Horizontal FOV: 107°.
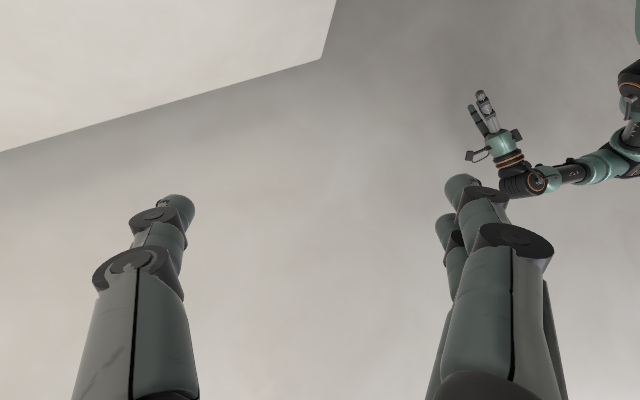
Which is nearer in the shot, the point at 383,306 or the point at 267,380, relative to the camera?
the point at 267,380

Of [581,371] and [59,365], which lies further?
[581,371]

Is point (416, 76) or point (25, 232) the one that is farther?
point (416, 76)

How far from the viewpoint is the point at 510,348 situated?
0.04 metres

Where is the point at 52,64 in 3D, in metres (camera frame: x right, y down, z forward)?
(-0.386, -0.195, 0.342)

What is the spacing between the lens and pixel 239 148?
688mm

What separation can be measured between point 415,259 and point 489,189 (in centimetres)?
70.5

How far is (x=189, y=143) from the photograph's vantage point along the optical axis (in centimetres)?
66.3

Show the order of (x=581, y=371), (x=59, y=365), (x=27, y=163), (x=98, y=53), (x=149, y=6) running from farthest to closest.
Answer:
(x=581, y=371) → (x=27, y=163) → (x=59, y=365) → (x=98, y=53) → (x=149, y=6)

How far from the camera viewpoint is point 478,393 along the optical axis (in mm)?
35

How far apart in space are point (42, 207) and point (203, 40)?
576 mm

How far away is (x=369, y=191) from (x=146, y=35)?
612 mm

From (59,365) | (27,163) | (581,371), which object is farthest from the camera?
(581,371)

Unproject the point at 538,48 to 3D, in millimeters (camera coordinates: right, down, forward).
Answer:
(921, -638, 999)

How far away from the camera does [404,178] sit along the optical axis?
778 millimetres

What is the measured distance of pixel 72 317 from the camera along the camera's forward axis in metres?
0.55

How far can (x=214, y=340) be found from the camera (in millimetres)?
599

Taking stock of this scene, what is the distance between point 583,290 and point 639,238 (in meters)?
0.38

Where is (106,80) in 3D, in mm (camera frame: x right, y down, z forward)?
(-362, -203, 402)

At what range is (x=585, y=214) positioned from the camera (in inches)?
35.64

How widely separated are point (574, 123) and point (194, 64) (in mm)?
1383

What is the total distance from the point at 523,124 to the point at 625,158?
369 mm

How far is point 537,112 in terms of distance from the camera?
94.0 centimetres
